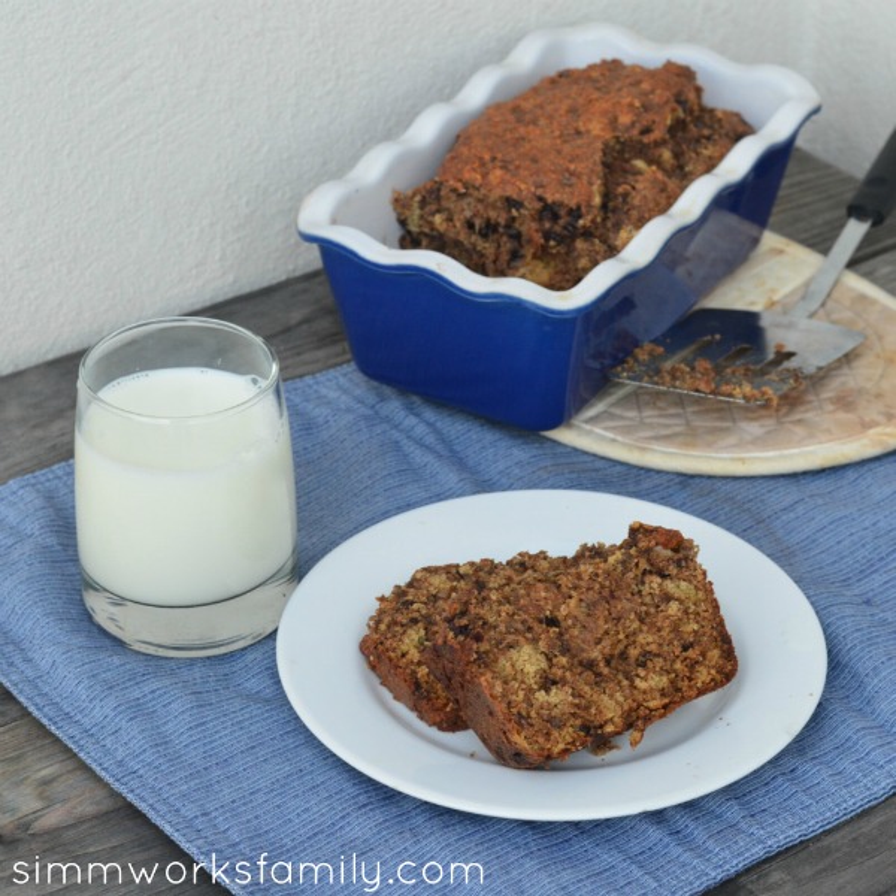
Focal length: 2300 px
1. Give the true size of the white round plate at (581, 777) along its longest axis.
The physical length of the white round plate at (581, 777) comes to roughly 18.5 cm.
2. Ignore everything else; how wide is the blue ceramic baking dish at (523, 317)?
The width across the blue ceramic baking dish at (523, 317) works out to 13.2 cm.
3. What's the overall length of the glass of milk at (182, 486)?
A ruler laid along the glass of milk at (182, 486) would read about 11.6 cm.
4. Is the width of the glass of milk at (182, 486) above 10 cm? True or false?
False
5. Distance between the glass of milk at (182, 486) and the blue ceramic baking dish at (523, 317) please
A string stretched from the glass of milk at (182, 486) to the blue ceramic baking dish at (523, 317) would measure 17.2 cm.
